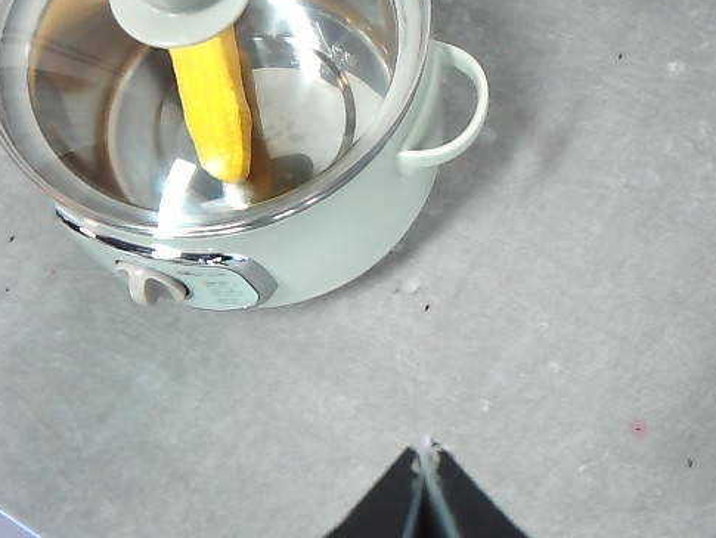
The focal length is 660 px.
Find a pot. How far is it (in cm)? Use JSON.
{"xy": [331, 249], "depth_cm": 37.5}
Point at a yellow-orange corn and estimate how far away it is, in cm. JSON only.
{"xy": [213, 93], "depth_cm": 35.7}
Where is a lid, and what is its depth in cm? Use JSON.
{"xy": [331, 71], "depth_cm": 46.1}
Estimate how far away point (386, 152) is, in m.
0.338
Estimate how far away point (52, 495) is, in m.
0.432
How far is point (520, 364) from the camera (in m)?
0.443
